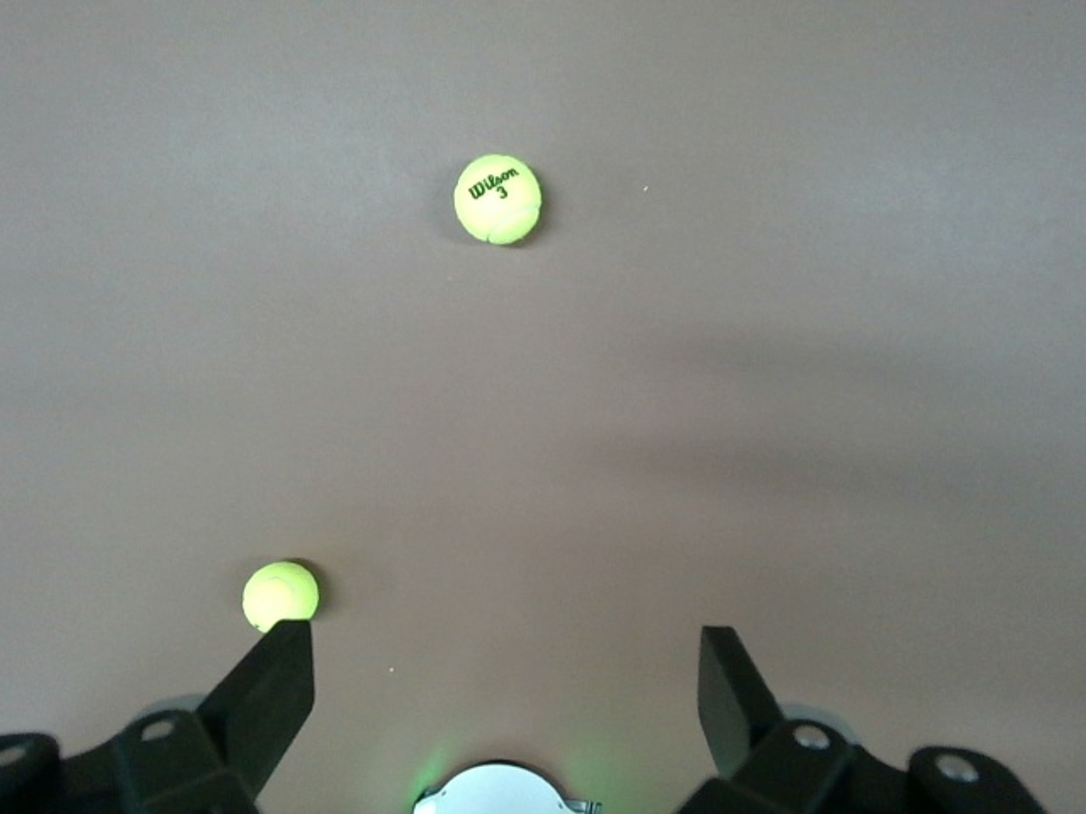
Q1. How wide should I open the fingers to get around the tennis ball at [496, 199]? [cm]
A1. 6.8

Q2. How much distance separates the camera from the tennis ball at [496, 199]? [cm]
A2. 50.8

